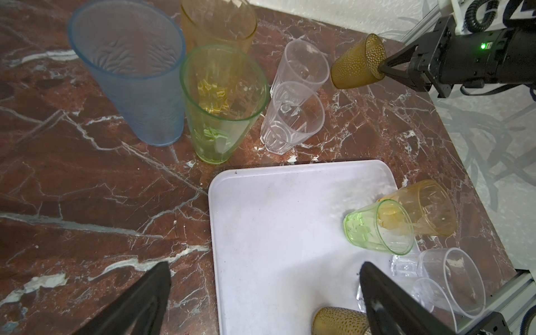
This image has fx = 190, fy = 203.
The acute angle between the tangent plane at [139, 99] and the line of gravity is 5 degrees.
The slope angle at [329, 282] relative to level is 1 degree.
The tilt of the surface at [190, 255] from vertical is 90 degrees.
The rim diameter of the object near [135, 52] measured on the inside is 0.076 m.
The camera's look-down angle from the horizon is 62 degrees.
